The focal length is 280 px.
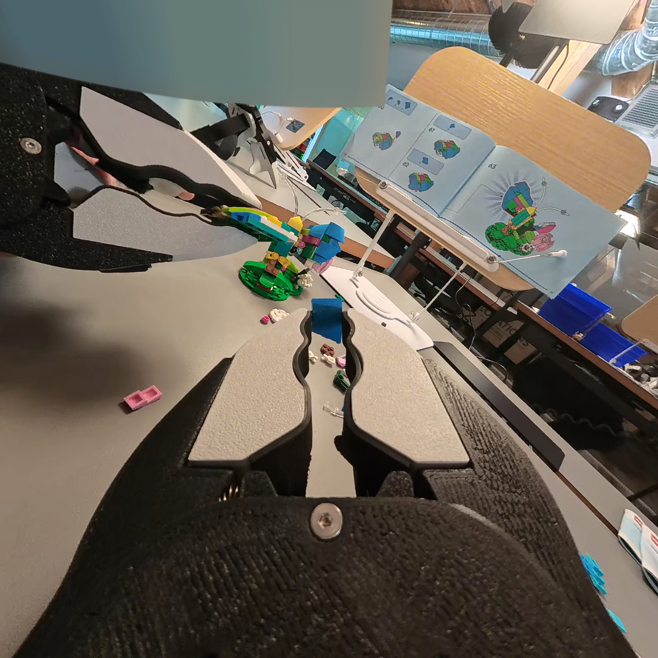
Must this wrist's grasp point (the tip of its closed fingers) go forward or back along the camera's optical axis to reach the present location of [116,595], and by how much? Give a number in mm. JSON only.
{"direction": "back", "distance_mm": 103}

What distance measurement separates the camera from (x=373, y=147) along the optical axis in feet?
1.431

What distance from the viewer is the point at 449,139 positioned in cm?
40.0

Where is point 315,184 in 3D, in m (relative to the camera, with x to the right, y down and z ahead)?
(-0.168, -1.796, 3.431)

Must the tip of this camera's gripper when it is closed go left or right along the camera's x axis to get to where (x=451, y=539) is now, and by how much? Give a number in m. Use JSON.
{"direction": "right", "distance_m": 0.022}

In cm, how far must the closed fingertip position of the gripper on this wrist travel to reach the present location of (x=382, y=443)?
8.6

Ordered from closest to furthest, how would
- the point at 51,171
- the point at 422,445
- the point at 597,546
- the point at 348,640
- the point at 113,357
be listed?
the point at 348,640 < the point at 422,445 < the point at 51,171 < the point at 113,357 < the point at 597,546

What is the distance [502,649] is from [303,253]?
1.025 feet

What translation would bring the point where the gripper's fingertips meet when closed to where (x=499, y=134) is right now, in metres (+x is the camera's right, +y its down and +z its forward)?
(0.241, -0.267, 0.246)

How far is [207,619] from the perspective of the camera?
0.039m

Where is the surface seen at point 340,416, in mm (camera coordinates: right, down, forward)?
(10, 73, 231)

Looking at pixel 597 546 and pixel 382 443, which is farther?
pixel 597 546

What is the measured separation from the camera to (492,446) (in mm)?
67

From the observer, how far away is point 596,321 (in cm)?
136.1

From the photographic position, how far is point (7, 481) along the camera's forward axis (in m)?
0.105

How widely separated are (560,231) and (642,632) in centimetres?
40.8

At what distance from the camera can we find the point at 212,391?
0.269ft

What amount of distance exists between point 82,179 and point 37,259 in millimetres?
56

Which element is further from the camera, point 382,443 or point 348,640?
point 382,443

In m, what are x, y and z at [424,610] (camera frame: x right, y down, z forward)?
(0.014, 0.041, 0.040)

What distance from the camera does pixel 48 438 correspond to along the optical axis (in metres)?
0.120

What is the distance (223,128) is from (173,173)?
0.427 m

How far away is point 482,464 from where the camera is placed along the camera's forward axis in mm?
63

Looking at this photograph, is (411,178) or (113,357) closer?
(113,357)

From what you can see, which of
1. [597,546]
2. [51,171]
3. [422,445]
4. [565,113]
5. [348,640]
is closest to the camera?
[348,640]

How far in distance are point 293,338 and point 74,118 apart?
0.142 metres

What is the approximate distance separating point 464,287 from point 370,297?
1.478 m
